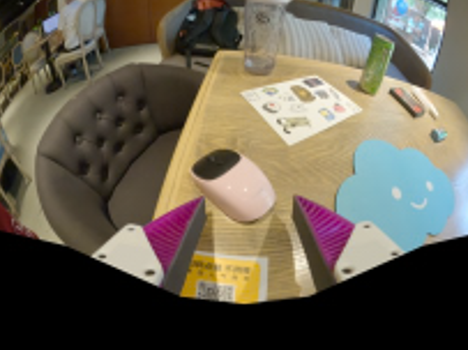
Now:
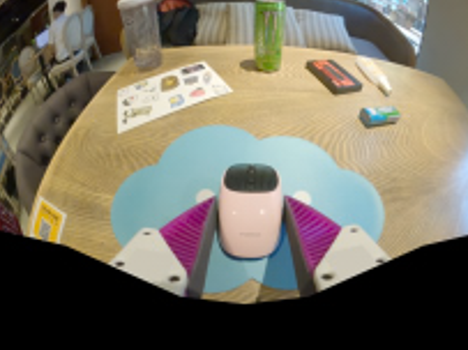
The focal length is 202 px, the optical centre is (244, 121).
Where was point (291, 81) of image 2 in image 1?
[389, 105]
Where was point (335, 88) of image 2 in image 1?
[414, 113]
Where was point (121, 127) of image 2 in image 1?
[287, 138]
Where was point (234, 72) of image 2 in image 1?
[349, 91]
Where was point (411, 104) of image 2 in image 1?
[447, 126]
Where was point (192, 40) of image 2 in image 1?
[238, 43]
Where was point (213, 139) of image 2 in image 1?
[377, 150]
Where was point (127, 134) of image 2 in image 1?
[301, 146]
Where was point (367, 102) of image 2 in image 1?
[430, 124]
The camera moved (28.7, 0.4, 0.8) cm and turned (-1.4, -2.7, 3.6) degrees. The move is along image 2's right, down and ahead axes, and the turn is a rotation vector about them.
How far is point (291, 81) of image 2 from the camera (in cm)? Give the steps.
In image 1: (389, 105)
Lens distortion: too large to triangulate
Estimated depth ≈ 38.4 cm
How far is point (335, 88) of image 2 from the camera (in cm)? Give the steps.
In image 1: (414, 113)
Lens distortion: too large to triangulate
Estimated depth ≈ 34.9 cm
